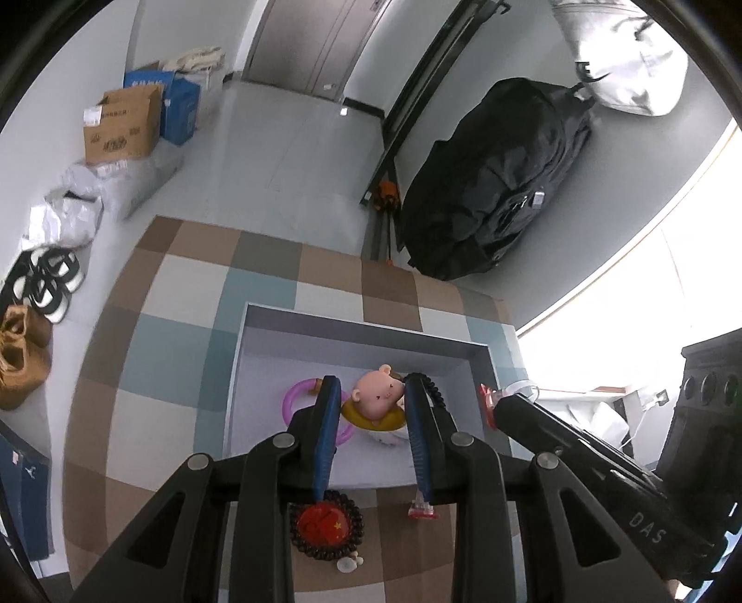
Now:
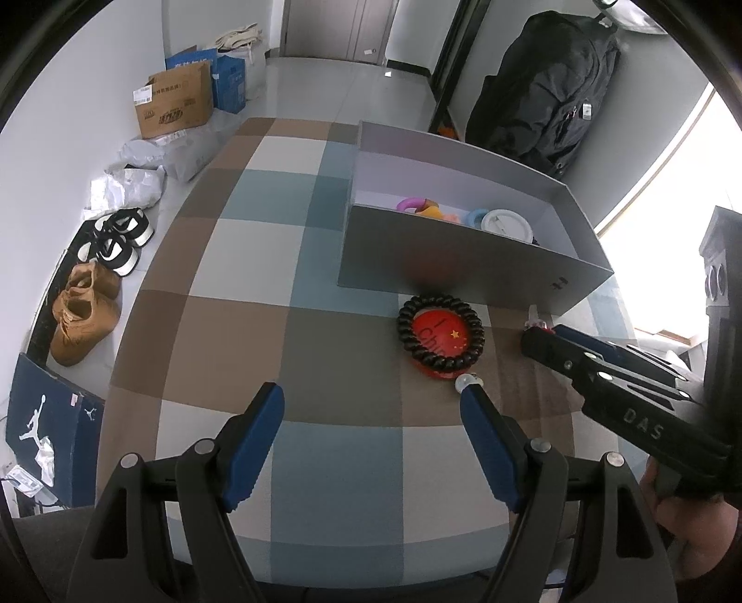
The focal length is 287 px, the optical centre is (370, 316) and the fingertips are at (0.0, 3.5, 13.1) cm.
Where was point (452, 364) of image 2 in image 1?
[332, 555]
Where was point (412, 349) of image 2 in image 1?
[297, 545]
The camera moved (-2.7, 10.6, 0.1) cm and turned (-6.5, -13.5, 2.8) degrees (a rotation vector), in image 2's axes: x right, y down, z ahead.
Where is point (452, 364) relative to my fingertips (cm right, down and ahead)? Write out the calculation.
Same point in image 1: (332, 555)
Lens distortion: too large to triangulate
Estimated depth ≈ 14.3 cm
Right of the camera ≈ 4.3 cm
Down from the camera ≈ 2.5 cm
From the fingertips = (right, down, depth) - fingertips = (4.3, 2.5, 14.3) - (0.0, 3.5, 13.1) = (4.3, -1.0, 1.2) cm
Between the fingers? maybe
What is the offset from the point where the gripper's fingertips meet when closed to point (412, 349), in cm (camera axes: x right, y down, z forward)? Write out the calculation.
Same point in image 1: (297, 545)
Lens distortion: too large to triangulate
Estimated depth ≈ 14.8 cm
Right of the camera = (x - centre x) · depth / focal length = (412 - 370) · 14.8 / 287 = 2.2 cm
Down from the camera = (y - centre y) · depth / focal length = (349 - 316) · 14.8 / 287 = 1.7 cm
From the fingertips = (right, down, depth) - fingertips = (2.2, 1.7, 14.8) - (0.0, 3.5, 13.1) = (2.2, -1.8, 1.7) cm
Between the fingers? no
